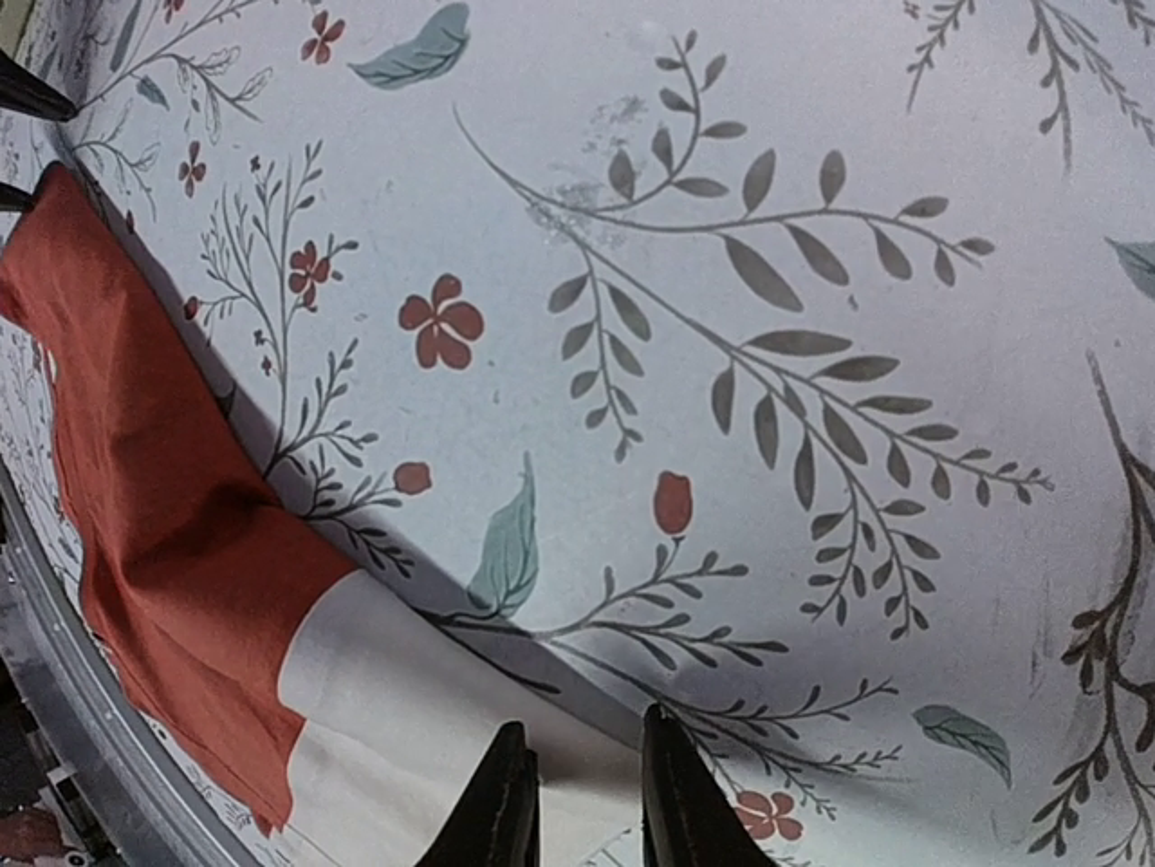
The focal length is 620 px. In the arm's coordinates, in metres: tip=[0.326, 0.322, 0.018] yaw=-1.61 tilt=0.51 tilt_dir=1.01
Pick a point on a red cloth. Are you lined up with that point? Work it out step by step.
Red cloth: pixel (203, 582)
Spot straight below the gripper: (612, 712)
Gap right in the image ~ -0.078 m
Gap up in the image ~ 0.020 m
Image right, in the arm's axes = (cos(yaw), sin(yaw)) = (cos(-1.61), sin(-1.61)) = (-0.039, -0.999)
Image up, in the arm's axes = (-sin(yaw), cos(yaw)) = (0.999, -0.039)
Move = gap right * image right + gap up * image up = -0.078 * (-0.039, -0.999) + 0.020 * (0.999, -0.039) = (0.023, 0.077) m
Goal = tip + move = (0.326, 0.322) + (0.023, 0.077) = (0.349, 0.399) m
Distance to move = sqrt(0.023**2 + 0.077**2) = 0.080 m
Lined up (within 0.02 m)? 0.080 >= 0.02, so no
